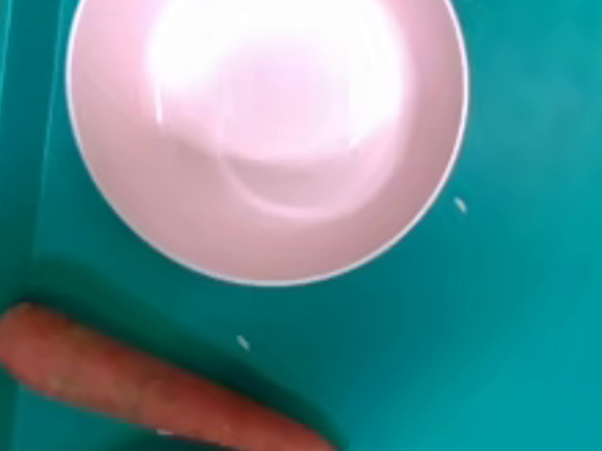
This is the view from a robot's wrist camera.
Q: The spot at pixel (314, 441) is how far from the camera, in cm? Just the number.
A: 32.3
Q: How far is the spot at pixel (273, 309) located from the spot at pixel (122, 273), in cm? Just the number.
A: 5.5
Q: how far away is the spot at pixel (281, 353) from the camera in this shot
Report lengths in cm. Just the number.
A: 33.4
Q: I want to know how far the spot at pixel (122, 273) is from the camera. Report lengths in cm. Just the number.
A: 33.4
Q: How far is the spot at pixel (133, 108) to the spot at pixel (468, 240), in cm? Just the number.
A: 12.4
